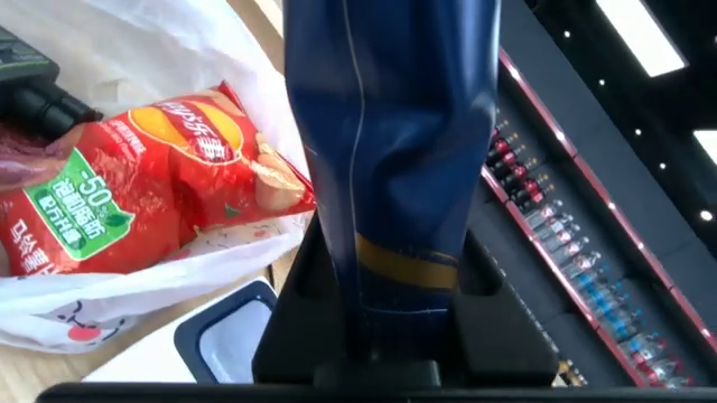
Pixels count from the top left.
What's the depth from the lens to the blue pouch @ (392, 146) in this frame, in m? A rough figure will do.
0.05 meters
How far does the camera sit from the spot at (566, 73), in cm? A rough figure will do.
200 centimeters
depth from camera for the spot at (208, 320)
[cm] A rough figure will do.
23 centimeters
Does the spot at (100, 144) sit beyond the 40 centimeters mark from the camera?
no
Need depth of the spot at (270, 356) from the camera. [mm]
66 millimeters
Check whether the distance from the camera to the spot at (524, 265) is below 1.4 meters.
no
